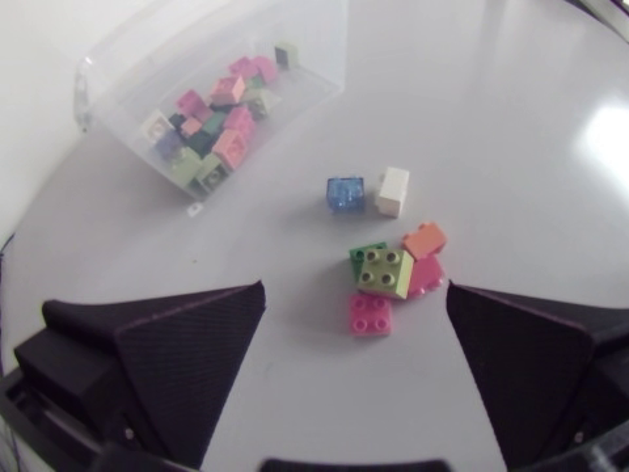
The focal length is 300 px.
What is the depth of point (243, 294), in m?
0.088
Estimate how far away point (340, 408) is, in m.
0.202
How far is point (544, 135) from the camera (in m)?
0.304
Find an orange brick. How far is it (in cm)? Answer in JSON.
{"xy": [423, 243], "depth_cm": 22.7}
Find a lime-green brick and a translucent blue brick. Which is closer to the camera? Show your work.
Lime-green brick: at (388, 262), depth ≈ 20.4 cm
Translucent blue brick: at (345, 189), depth ≈ 25.6 cm
Depths: 20.4 < 25.6
Closer: lime-green brick
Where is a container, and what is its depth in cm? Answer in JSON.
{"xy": [252, 53], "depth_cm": 21.3}
